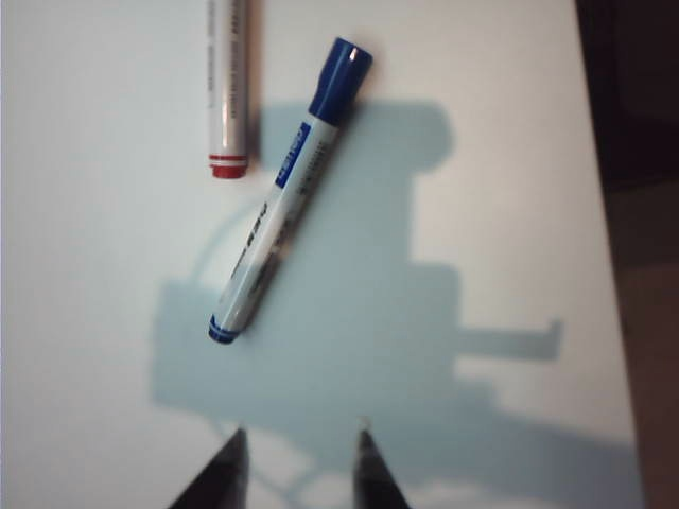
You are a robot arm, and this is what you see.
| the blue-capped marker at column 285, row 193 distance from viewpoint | 20 centimetres. |
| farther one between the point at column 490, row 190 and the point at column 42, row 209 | The point at column 42, row 209. |
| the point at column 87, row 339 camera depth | 26 centimetres. |
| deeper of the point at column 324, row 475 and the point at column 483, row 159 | The point at column 324, row 475. |
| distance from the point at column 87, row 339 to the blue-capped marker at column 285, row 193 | 14 centimetres. |
